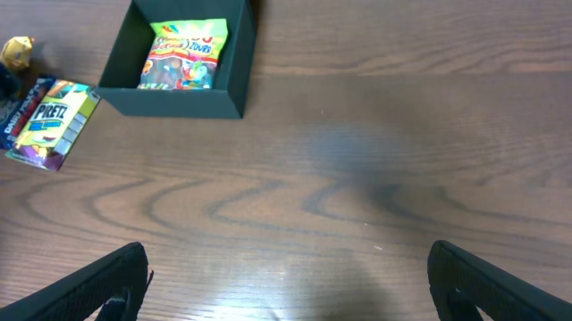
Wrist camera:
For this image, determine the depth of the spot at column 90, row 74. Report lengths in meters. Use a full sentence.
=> The estimated depth of the spot at column 90, row 74 from the camera is 0.526 m.
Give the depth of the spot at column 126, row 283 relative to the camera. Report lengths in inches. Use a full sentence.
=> The z-distance from the camera to the spot at column 126, row 283 is 3.3 in.
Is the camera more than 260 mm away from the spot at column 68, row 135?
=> Yes.
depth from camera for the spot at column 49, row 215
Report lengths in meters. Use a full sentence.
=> In this image, the depth of the spot at column 49, row 215 is roughly 0.430 m.
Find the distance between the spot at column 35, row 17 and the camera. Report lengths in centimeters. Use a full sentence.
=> The estimated depth of the spot at column 35, row 17 from the camera is 60.4 cm.
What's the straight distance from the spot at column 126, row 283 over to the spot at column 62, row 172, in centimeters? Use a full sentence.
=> A string stretched from the spot at column 126, row 283 to the spot at column 62, row 172 would measure 48.0 cm.
